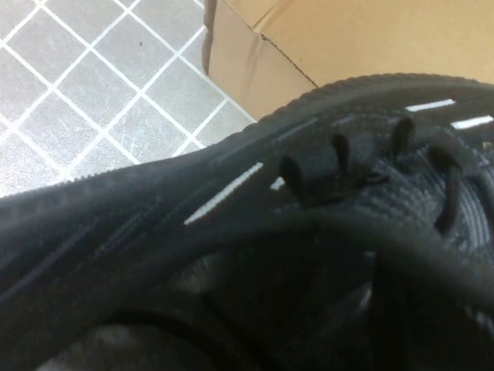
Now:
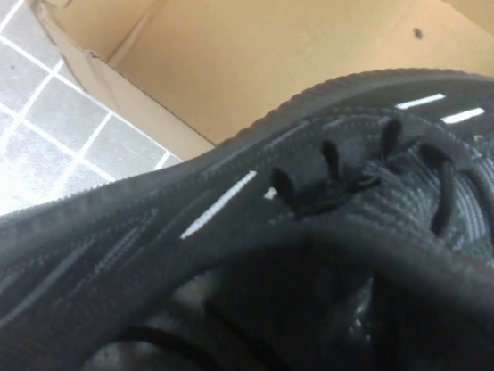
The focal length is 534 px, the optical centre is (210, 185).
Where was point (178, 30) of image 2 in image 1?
[301, 29]
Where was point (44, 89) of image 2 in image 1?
[167, 68]
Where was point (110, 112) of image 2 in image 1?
[226, 98]
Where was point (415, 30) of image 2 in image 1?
out of view
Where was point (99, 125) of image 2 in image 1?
[215, 109]
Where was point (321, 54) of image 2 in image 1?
[437, 69]
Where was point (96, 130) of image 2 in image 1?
[211, 114]
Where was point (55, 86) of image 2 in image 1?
[178, 67]
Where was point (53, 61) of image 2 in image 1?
[178, 43]
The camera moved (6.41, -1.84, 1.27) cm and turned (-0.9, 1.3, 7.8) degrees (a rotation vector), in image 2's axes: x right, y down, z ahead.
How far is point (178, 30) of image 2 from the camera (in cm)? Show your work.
Same point in image 1: (301, 29)
Lens distortion: small
Corrected for the turn = (301, 29) rotated by (0.9, -1.3, -7.8) degrees = (266, 10)
Disparity in x = 266 - 178 = 88 px
Pixels from centre = 266 - 210 = 56 px
Depth = (focal length · move right - pixels from centre · move ahead) / disparity = (534 · 6.41 - 56 · 1.27) / 88 = (3422.94 - 71.12) / 88 = 3351.82 / 88 = 38.1 cm
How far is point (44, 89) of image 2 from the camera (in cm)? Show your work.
Same point in image 1: (167, 68)
Lens distortion: small
Corrected for the turn = (167, 68) rotated by (0.9, -1.3, -7.8) degrees = (138, 67)
Disparity in x = 138 - 44 = 94 px
Pixels from centre = 138 - 210 = -72 px
Depth = (focal length · move right - pixels from centre · move ahead) / disparity = (534 · 6.41 - (-72) · 1.27) / 94 = (3422.94 - (-91.44)) / 94 = 3514.38 / 94 = 37.4 cm
